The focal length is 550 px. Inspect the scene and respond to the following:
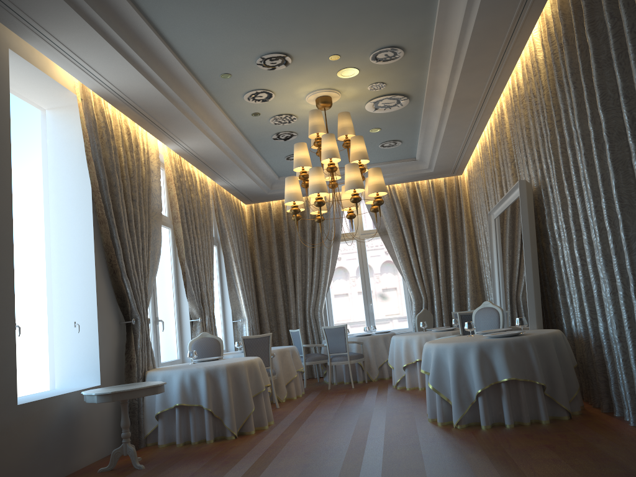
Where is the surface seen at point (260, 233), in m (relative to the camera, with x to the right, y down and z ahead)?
(-1.34, -0.11, 12.83)

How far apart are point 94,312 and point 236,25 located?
3506 mm

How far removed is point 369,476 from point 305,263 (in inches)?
334

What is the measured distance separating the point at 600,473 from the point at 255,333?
8544 mm

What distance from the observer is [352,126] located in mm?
7614

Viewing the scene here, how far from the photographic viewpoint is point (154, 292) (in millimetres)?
8159

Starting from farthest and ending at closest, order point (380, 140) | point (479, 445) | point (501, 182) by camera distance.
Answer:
point (380, 140), point (501, 182), point (479, 445)

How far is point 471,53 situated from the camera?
6.37 m

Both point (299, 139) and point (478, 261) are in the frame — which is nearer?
point (299, 139)

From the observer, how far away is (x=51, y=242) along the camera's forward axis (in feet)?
20.9

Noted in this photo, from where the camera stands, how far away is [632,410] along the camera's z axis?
189 inches

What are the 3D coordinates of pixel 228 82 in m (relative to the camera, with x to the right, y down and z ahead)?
(-1.14, -1.99, 7.02)

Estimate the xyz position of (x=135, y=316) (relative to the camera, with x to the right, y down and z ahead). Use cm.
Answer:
(-222, 95, 669)

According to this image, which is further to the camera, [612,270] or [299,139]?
[299,139]

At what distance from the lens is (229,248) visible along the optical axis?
11029 mm

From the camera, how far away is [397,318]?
1872 cm

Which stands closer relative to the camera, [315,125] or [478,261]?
[315,125]

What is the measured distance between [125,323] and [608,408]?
5.41 meters

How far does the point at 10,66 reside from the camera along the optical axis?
18.3 ft

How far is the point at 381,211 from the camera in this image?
1234 centimetres

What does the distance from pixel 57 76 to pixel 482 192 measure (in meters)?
7.70

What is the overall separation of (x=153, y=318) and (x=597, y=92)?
6286 millimetres

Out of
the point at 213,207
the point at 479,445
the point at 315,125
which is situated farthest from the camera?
the point at 213,207
